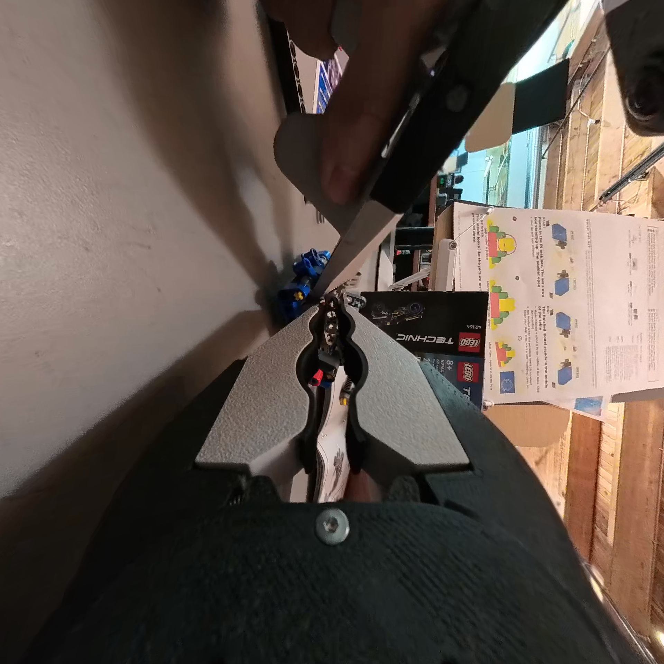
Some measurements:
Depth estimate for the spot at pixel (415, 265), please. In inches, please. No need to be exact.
From the lens, the spot at pixel (415, 265) is about 67in away.
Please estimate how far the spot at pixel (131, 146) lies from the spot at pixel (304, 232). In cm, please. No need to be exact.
The distance from the spot at pixel (131, 146) to the spot at pixel (304, 232) is 12cm.
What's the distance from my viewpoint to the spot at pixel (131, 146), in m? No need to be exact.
In camera coordinates, the spot at pixel (131, 146) has a depth of 0.08m.
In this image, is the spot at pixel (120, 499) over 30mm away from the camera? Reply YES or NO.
YES
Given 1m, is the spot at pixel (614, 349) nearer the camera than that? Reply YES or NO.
YES
